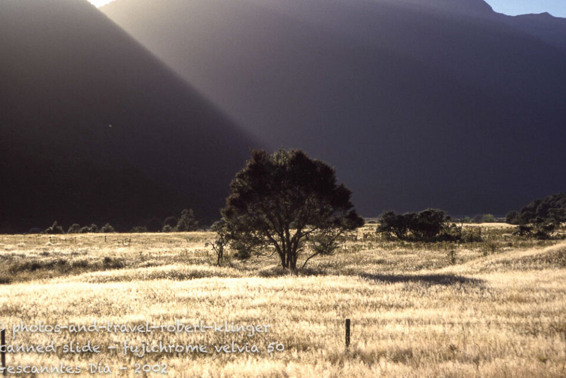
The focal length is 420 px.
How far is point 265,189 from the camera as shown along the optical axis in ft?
92.5

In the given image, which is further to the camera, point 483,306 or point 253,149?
point 253,149

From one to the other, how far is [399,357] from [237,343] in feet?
12.8

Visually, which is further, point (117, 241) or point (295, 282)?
point (117, 241)

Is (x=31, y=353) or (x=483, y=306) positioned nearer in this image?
(x=31, y=353)

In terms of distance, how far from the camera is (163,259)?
39.4 meters

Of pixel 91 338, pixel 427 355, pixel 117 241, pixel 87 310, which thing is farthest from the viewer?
pixel 117 241

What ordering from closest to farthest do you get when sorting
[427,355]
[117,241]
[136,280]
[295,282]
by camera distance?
1. [427,355]
2. [295,282]
3. [136,280]
4. [117,241]

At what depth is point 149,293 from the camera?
59.9 ft

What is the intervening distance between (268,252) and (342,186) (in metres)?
15.1

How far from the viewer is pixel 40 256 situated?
37709mm

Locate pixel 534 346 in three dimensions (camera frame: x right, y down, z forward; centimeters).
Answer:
(530, 331, 894)

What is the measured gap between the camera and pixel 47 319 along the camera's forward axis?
13184mm

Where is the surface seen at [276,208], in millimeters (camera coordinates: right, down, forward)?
(-437, 1333, 28602)

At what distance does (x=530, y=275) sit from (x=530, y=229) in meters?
42.4

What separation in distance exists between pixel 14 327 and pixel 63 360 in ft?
12.6

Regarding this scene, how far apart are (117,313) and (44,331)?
276cm

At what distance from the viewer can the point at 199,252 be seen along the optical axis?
147ft

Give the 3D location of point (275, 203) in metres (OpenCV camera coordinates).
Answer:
(-0.48, 1.01, 28.57)

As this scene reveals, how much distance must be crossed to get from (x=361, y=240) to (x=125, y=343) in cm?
5344

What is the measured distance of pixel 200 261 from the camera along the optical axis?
38.2m

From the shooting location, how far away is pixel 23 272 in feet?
102

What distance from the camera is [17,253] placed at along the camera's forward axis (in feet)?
124
